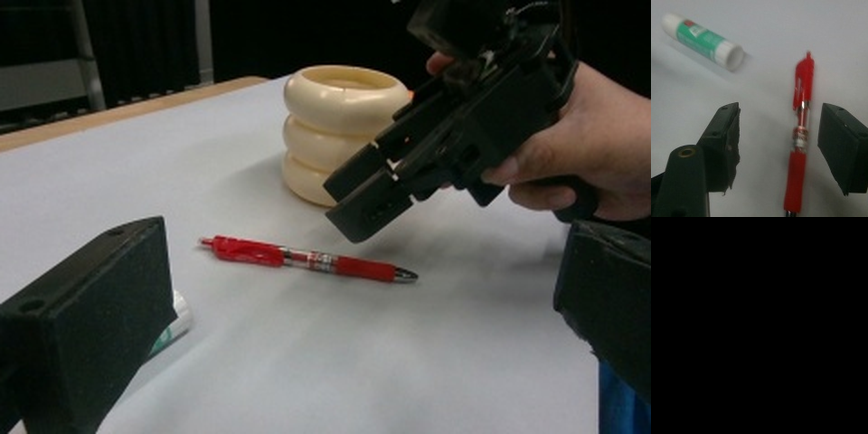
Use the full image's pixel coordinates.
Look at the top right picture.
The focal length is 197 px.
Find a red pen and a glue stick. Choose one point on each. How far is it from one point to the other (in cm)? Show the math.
Red pen: pixel (799, 149), depth ≈ 14.3 cm
Glue stick: pixel (703, 41), depth ≈ 18.5 cm
Gap across the image ≈ 12.4 cm
Depth gap = 18.5 - 14.3 = 4.2 cm
Straight-line distance = √(gap across the image² + depth gap²) = √(12.4² + 4.2²) = 13.1 cm
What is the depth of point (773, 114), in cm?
16.7
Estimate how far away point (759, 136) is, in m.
0.16
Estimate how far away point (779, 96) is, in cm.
17.4
